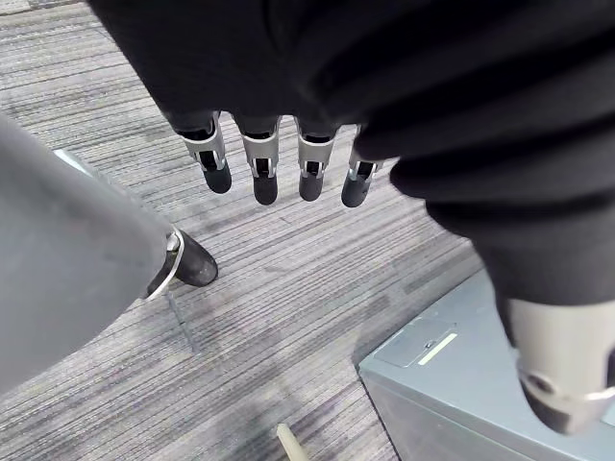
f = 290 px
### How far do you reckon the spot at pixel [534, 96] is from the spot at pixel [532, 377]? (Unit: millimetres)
Roughly 74 millimetres in a straight line.

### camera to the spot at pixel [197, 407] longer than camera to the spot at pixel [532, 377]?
yes

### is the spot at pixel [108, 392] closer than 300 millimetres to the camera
no

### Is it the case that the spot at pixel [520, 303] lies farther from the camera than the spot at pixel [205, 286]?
no

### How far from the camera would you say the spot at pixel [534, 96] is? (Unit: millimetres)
40 millimetres or so.

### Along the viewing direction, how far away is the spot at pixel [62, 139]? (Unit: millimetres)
Approximately 472 millimetres.

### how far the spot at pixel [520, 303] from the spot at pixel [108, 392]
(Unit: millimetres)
Best guess: 578 millimetres.

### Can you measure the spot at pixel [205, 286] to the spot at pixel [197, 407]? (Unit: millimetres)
Close to 201 millimetres.

